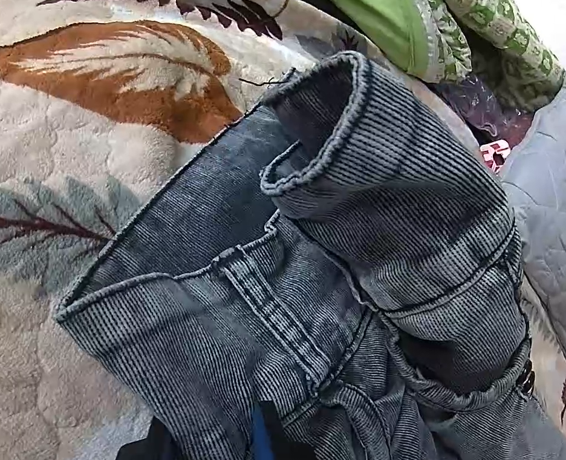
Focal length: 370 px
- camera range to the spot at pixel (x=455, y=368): 13 centimeters.
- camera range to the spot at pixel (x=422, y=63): 45 centimeters.
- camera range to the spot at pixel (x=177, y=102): 19 centimeters.
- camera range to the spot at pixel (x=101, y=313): 9 centimeters.
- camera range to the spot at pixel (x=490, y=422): 14 centimeters.
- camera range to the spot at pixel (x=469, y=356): 12 centimeters.
